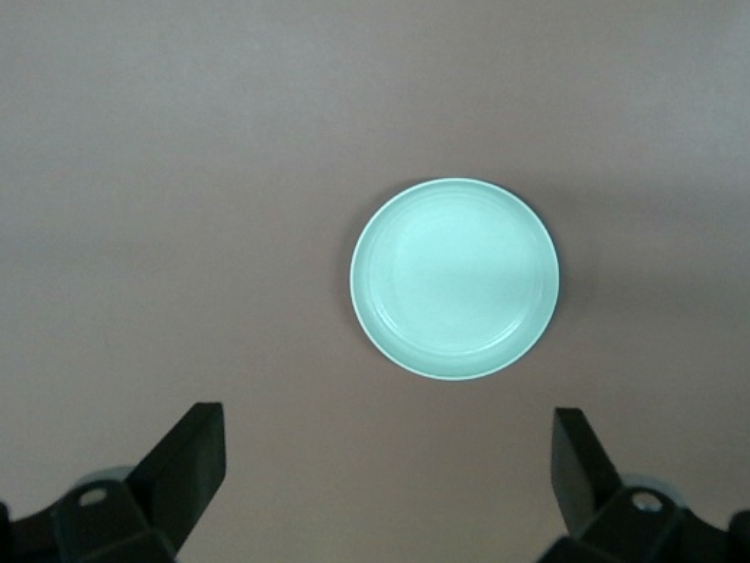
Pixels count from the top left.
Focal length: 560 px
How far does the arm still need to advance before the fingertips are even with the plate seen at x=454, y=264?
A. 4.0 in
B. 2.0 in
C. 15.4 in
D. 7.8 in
C
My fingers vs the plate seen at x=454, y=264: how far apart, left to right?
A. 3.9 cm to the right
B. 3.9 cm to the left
A
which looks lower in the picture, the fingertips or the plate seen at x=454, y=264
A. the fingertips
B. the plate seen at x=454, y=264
A
